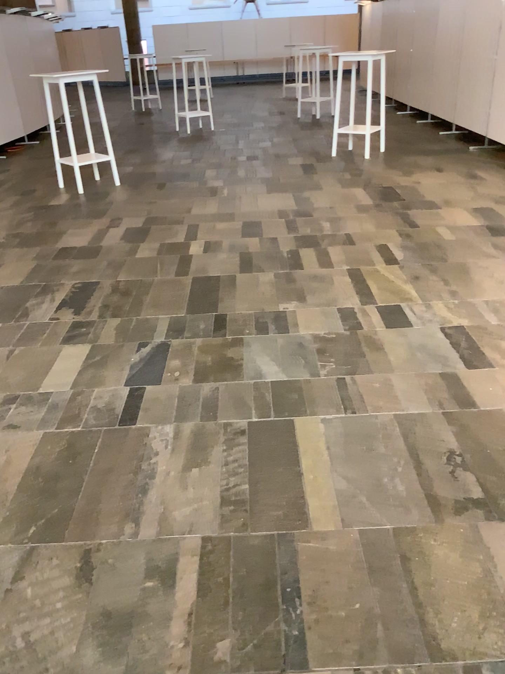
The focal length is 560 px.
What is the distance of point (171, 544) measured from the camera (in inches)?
70.6

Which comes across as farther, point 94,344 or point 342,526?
point 94,344

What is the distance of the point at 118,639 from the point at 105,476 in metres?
0.67

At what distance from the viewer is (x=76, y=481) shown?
6.82 feet

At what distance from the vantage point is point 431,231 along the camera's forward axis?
438cm

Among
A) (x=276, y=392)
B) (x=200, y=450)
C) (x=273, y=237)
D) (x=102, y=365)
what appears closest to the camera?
(x=200, y=450)

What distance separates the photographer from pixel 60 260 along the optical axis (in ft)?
13.9

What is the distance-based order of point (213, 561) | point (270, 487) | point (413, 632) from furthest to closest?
point (270, 487) → point (213, 561) → point (413, 632)

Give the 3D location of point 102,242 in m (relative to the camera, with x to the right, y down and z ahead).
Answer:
(-1.21, -0.71, 4.55)

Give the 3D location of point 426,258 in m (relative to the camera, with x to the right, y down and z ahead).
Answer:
(1.22, -0.50, 3.90)

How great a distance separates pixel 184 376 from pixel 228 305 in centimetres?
81

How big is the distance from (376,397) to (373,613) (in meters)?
1.06

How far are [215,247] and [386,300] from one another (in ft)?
4.98

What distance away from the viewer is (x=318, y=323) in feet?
10.2

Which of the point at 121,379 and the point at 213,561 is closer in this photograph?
the point at 213,561

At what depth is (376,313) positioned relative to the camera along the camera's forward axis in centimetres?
319

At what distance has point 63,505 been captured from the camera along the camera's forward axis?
198 centimetres

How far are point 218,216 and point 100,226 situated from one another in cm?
105

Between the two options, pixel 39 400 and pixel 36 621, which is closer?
pixel 36 621

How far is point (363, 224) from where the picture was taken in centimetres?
462

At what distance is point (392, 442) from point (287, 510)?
1.80 feet

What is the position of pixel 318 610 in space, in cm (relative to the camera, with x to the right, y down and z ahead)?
(19, 79, 157)

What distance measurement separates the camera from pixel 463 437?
2.18m
